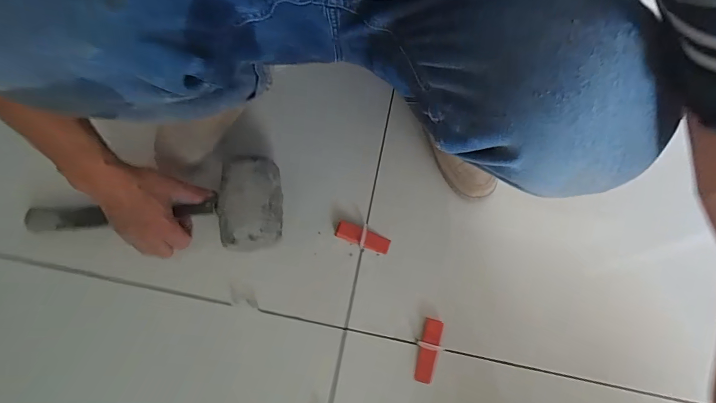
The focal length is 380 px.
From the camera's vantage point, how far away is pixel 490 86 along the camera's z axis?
0.680ft

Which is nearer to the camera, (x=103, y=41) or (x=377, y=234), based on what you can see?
(x=103, y=41)

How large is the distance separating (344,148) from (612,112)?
1.391 ft

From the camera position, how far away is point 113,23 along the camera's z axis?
7.41 inches

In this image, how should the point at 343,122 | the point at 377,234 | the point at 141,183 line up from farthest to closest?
the point at 343,122 > the point at 377,234 > the point at 141,183

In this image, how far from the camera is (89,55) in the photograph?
0.594ft

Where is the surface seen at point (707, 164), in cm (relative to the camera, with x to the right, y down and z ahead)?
(16.1, -1.7, 17.3)

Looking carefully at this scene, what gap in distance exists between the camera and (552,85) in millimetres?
181

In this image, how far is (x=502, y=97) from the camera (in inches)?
7.89

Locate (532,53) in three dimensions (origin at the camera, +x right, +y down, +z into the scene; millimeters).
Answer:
(87, -74, 187)

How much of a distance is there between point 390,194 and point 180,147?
0.285m

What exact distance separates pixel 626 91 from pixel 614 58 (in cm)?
1.7

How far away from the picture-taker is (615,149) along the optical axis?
0.188 metres

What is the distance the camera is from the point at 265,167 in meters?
0.455

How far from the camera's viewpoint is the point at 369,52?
0.361m

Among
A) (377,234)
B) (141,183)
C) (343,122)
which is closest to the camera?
(141,183)

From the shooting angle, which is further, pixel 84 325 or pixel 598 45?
pixel 84 325

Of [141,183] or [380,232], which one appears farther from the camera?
[380,232]

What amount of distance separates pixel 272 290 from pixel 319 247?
0.081m

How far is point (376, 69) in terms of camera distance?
0.369 m

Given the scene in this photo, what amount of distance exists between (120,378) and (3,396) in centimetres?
14.0

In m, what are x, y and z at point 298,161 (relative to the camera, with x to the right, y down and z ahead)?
(-0.086, -0.058, 0.542)

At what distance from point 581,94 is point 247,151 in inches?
16.68
